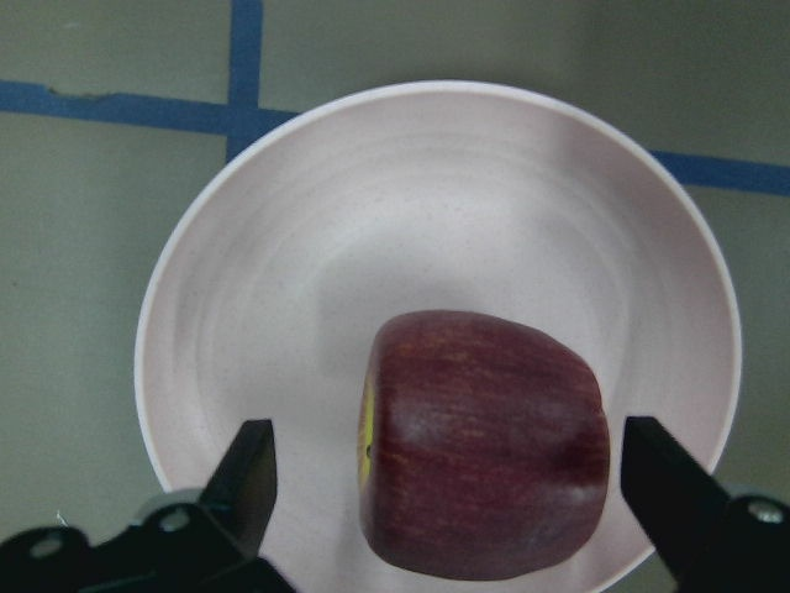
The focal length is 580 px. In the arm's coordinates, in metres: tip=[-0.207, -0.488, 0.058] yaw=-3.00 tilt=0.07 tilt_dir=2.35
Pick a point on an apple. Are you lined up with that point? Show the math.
Apple: at (484, 441)
Going straight down, the gripper lands at: (446, 434)
Offset right in the picture ≈ 0.007 m
Offset up in the picture ≈ 0.009 m
Picture right, in the arm's axes = (cos(yaw), sin(yaw)) = (cos(-3.00), sin(-3.00)) = (-0.990, -0.141)
Picture up, in the arm's axes = (-sin(yaw), cos(yaw)) = (0.141, -0.990)
Move = offset right × picture right + offset up × picture up = 0.007 × (-0.990, -0.141) + 0.009 × (0.141, -0.990) = (-0.006, -0.010) m
Target = tip + move = (-0.207, -0.488) + (-0.006, -0.010) = (-0.213, -0.498) m
Distance to move = √((-0.006)² + (-0.010)²) = 0.012 m
Lined up (within 0.02 m)? 0.012 < 0.02, so yes
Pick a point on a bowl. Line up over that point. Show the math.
Bowl: at (442, 194)
Going straight down, the gripper lands at: (446, 434)
Offset right in the picture ≈ 0.003 m
Offset up in the picture ≈ 0.061 m
Picture right, in the arm's axes = (cos(yaw), sin(yaw)) = (cos(-3.00), sin(-3.00)) = (-0.990, -0.141)
Picture up, in the arm's axes = (-sin(yaw), cos(yaw)) = (0.141, -0.990)
Move = offset right × picture right + offset up × picture up = 0.003 × (-0.990, -0.141) + 0.061 × (0.141, -0.990) = (0.006, -0.061) m
Target = tip + move = (-0.207, -0.488) + (0.006, -0.061) = (-0.201, -0.549) m
Distance to move = √(0.006² + (-0.061)²) = 0.061 m
Lined up already (within 0.02 m)? 0.061 ≥ 0.02, so no
